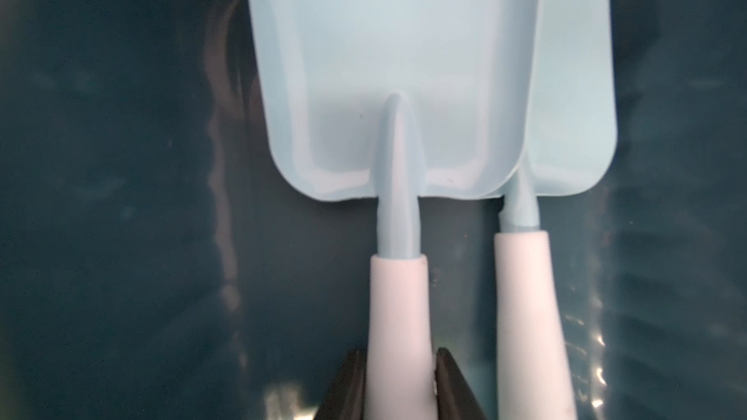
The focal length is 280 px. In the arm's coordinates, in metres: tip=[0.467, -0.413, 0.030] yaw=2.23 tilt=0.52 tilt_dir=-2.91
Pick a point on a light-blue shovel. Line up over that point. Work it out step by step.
Light-blue shovel: at (393, 56)
Going straight down, the gripper lands at: (394, 341)
Gap right in the picture ≈ -0.004 m
Gap up in the picture ≈ 0.085 m
Picture right, in the arm's axes = (cos(yaw), sin(yaw)) = (cos(2.23), sin(2.23)) = (-0.612, 0.790)
Picture up, in the arm's axes = (-sin(yaw), cos(yaw)) = (-0.790, -0.612)
Move = gap right × picture right + gap up × picture up = -0.004 × (-0.612, 0.790) + 0.085 × (-0.790, -0.612) = (-0.065, -0.055) m
New position = tip + move = (0.467, -0.413) + (-0.065, -0.055) = (0.402, -0.468) m
Length of the move = √((-0.065)² + (-0.055)²) = 0.085 m
Already lined up (within 0.02 m)? 0.085 ≥ 0.02, so no
